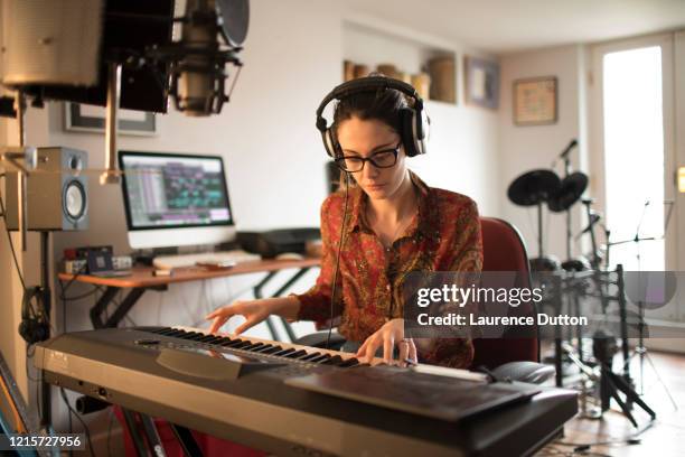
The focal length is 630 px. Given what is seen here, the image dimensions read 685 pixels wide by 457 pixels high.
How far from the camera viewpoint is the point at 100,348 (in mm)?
1214

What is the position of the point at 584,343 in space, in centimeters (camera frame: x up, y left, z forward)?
(-86, -181, 471)

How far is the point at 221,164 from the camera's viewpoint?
328cm

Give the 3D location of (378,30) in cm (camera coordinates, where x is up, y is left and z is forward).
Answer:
(153, -28, 488)

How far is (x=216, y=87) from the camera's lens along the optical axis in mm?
954

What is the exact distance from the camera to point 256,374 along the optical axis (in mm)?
976

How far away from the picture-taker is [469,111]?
5809 millimetres

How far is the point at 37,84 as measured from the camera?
3.06 feet

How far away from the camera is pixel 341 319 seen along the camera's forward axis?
5.65ft

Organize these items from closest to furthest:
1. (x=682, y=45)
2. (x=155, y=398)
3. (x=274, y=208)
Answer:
(x=155, y=398) < (x=274, y=208) < (x=682, y=45)

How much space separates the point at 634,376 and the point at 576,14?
2.69 m

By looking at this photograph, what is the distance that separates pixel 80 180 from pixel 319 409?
1924 mm

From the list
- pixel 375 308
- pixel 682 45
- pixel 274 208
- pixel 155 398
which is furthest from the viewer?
pixel 682 45

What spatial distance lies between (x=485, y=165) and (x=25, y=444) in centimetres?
519

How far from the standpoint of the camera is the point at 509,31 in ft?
17.4

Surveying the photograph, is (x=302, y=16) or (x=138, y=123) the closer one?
(x=138, y=123)

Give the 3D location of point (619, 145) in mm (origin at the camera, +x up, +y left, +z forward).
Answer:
(740, -2458, 5586)

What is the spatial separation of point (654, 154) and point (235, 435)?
198 inches

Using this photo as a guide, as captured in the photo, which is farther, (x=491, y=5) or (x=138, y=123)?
(x=491, y=5)

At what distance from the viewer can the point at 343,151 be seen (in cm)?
151

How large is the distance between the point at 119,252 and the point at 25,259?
0.46 m

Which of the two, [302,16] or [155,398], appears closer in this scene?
[155,398]

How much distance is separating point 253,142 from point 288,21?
32.6 inches
